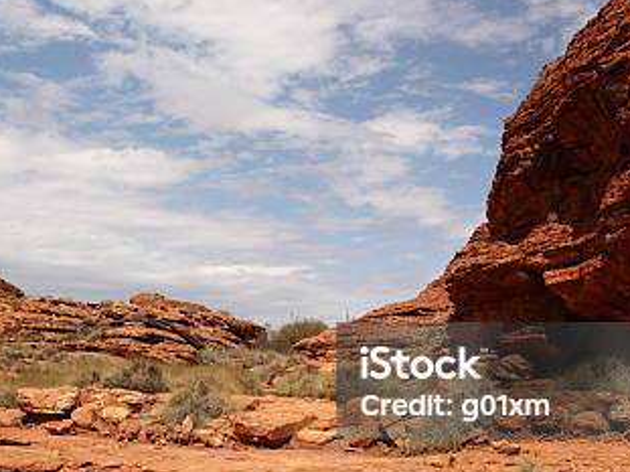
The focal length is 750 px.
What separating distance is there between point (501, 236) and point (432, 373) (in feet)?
11.7

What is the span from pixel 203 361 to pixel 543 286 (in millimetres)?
12330

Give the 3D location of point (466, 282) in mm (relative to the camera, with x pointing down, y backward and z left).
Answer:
(1075, -17601, -3413)

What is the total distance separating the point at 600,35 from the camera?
1457cm

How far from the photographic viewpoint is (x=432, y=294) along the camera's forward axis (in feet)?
74.9

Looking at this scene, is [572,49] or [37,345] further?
[37,345]

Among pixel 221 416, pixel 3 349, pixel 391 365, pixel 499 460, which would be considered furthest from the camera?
pixel 3 349

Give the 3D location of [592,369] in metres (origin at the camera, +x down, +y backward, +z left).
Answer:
(2.51, -14.66, -5.12)

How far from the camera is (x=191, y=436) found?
497 inches

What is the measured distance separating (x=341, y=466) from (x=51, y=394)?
689cm

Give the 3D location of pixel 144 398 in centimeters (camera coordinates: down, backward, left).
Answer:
(331, -1488, 348)

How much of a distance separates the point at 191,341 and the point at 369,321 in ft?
24.5

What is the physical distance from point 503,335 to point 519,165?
371 cm

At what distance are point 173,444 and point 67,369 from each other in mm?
9307

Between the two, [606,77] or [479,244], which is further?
[479,244]

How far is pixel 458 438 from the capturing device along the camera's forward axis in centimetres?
1227

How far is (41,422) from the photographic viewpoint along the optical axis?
43.8ft

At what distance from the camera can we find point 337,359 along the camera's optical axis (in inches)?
896

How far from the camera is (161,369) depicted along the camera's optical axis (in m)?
18.8

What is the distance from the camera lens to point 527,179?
16580 mm

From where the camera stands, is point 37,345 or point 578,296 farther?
point 37,345

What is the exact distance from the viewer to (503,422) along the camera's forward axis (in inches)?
531

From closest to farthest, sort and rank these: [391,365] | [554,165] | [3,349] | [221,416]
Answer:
[221,416] < [554,165] < [391,365] < [3,349]
